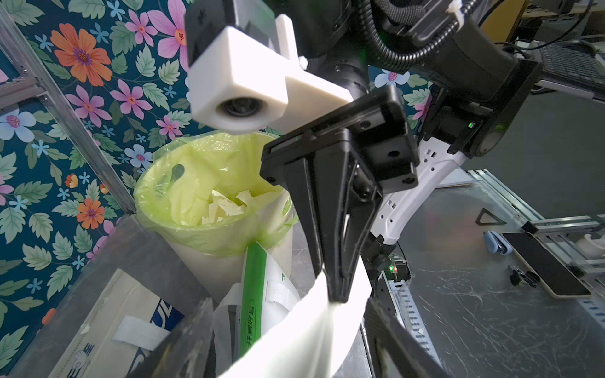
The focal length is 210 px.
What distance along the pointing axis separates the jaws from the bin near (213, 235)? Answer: 165 mm
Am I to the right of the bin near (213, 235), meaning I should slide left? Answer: Yes
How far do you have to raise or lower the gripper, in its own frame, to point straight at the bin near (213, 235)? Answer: 90 mm down
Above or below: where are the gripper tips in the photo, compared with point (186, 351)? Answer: Above
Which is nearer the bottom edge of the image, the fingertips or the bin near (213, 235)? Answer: The fingertips
